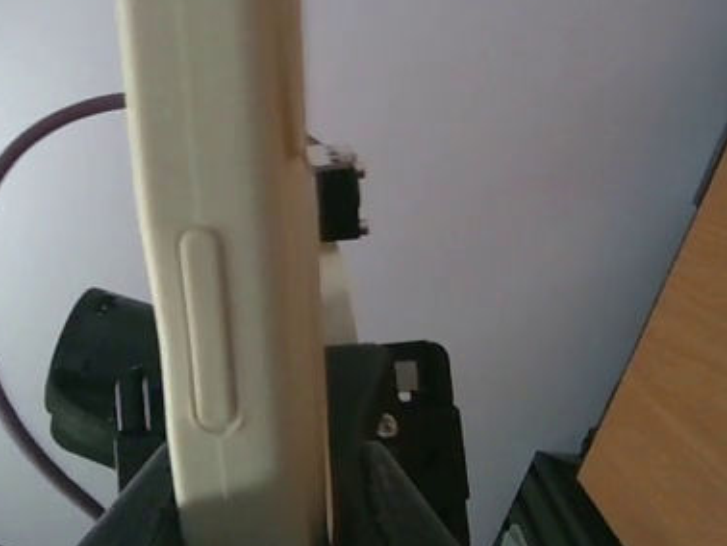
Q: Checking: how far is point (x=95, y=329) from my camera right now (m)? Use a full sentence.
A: Point (x=95, y=329) is at a depth of 0.292 metres.
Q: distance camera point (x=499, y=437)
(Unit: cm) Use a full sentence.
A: Seen from the camera, point (x=499, y=437) lies at a depth of 71.4 centimetres.
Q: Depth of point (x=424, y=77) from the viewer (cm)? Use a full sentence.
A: Relative to the camera, point (x=424, y=77) sits at a depth of 63.7 centimetres.
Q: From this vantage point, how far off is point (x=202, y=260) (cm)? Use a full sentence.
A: The camera sees point (x=202, y=260) at a depth of 6.4 centimetres.
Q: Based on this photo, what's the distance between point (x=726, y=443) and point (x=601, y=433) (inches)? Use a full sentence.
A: The Euclidean distance from point (x=726, y=443) to point (x=601, y=433) measures 5.9 inches.
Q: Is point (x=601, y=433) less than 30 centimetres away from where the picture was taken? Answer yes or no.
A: no
